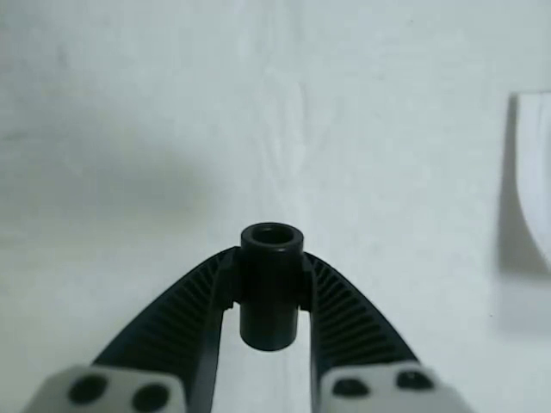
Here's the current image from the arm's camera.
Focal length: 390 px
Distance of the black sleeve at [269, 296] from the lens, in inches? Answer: 5.0 in
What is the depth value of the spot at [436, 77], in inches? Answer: 6.8 in
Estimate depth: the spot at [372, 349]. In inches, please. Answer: 3.5 in
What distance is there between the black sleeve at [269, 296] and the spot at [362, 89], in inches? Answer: 4.0 in
